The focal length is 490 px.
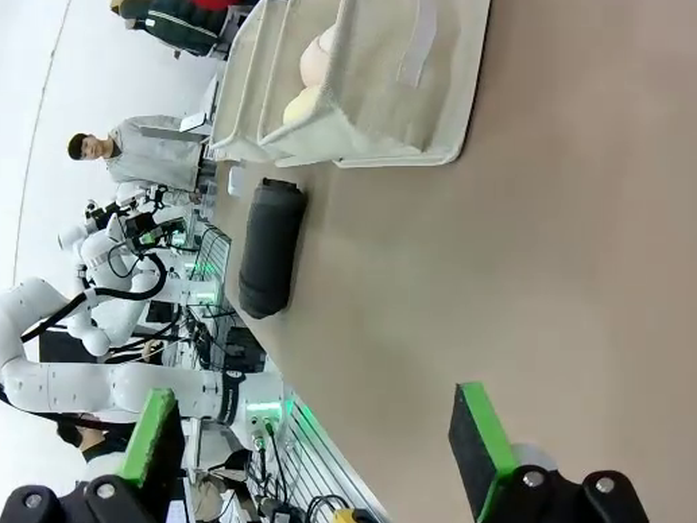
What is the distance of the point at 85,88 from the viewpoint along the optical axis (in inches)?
153.10

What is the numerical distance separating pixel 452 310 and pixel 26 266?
458.0cm

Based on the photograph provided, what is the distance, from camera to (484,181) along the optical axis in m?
0.371

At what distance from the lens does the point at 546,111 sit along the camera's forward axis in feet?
1.041

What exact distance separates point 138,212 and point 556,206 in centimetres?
110.2

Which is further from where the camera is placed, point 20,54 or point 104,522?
point 20,54

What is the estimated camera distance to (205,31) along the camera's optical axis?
3798 mm

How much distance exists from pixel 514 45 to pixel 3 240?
4.659 m

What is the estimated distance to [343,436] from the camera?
1.696 ft

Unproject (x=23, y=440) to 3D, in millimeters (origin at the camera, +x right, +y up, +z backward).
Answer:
(-2868, -1579, -3460)

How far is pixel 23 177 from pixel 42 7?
1641 millimetres

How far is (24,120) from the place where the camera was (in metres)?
3.628

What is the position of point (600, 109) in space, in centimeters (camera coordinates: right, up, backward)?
(16.0, 9.6, -27.2)

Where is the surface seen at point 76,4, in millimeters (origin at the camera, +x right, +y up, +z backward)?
(-2531, 2457, -3669)

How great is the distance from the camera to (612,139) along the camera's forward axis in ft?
0.860

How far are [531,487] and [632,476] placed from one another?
173mm

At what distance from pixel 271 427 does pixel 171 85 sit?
164.15 inches

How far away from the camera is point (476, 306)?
360mm

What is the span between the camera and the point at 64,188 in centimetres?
392.1

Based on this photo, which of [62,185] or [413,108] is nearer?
[413,108]

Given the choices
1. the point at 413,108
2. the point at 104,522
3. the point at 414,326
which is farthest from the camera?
the point at 414,326

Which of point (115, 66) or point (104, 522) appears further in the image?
point (115, 66)

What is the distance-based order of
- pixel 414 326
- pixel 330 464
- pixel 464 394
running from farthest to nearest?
pixel 330 464 > pixel 414 326 > pixel 464 394
